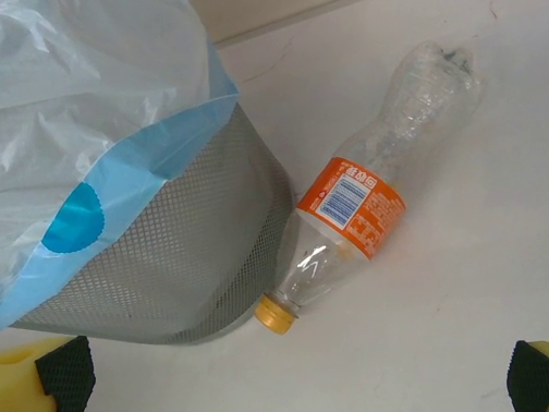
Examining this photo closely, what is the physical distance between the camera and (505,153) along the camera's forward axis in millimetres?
332

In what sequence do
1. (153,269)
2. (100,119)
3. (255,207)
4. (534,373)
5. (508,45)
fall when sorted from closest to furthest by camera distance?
(534,373)
(100,119)
(153,269)
(255,207)
(508,45)

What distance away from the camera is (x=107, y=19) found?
159 millimetres

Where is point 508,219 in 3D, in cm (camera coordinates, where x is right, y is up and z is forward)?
(17.5, -1.0, 31.0)

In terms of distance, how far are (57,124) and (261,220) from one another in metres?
0.22

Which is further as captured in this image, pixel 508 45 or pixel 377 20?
pixel 377 20

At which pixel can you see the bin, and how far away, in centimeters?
[166,262], 25.2 centimeters

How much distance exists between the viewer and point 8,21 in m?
0.14

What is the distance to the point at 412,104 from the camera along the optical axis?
323 millimetres

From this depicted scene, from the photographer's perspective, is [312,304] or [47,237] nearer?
[47,237]

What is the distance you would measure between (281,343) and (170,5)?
256 millimetres

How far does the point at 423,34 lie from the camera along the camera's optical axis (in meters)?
0.42

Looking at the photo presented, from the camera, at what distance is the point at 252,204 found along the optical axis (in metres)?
0.33

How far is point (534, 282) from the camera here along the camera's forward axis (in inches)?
11.24

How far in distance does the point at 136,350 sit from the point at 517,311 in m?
0.33

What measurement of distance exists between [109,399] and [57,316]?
0.622 feet

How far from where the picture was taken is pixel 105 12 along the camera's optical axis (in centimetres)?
15.9

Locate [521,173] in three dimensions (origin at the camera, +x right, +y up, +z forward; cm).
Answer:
(19.1, 2.5, 32.0)
